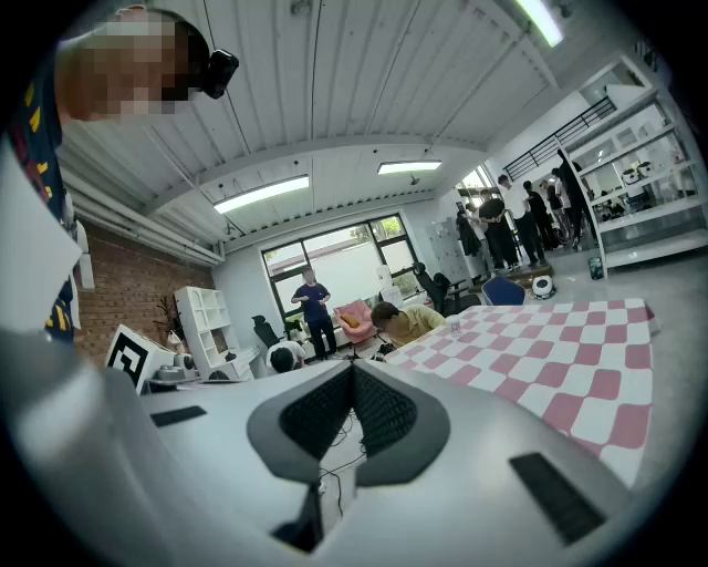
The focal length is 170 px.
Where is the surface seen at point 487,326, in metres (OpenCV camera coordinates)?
(0.543, 0.187, 0.562)

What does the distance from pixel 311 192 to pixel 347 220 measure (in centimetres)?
126.0

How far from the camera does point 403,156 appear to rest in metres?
2.436

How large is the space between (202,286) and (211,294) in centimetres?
41.7

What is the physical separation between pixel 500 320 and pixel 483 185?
24.182ft

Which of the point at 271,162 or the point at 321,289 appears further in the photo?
the point at 321,289

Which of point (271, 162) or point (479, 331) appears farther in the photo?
point (271, 162)

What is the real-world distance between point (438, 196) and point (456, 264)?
6.805ft

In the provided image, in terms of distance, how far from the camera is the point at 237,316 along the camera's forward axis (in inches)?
120.84

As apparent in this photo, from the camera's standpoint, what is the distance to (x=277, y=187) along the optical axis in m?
1.770

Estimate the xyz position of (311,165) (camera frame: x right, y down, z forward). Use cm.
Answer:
(-60.5, -163.2, 206.6)

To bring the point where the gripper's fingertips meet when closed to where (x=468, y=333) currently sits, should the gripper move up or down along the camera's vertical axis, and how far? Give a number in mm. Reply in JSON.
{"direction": "down", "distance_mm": 165}

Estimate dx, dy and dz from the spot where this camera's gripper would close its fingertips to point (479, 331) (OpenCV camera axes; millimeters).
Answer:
(505, 151, 449)

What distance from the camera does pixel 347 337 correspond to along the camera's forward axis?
2.907 m

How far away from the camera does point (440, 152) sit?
2.476 meters

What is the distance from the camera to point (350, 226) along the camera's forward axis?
4.001 m

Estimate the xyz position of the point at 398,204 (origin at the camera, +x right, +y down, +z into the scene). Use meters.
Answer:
(1.162, -1.970, 4.034)

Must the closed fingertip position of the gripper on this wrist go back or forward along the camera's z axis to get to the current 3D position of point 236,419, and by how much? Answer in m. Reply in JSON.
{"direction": "back", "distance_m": 0.053}

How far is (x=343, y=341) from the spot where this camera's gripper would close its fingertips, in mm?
3297

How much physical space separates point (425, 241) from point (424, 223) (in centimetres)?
59.7

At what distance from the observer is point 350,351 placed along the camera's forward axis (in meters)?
2.940

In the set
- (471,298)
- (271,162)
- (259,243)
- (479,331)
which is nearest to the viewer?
(479,331)

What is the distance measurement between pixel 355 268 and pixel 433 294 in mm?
2224

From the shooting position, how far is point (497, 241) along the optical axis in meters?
2.914

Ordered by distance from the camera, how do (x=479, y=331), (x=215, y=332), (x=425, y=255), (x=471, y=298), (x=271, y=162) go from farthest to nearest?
(x=425, y=255)
(x=215, y=332)
(x=471, y=298)
(x=271, y=162)
(x=479, y=331)

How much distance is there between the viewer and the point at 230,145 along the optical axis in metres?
1.234

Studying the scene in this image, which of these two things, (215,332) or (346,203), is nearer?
(215,332)
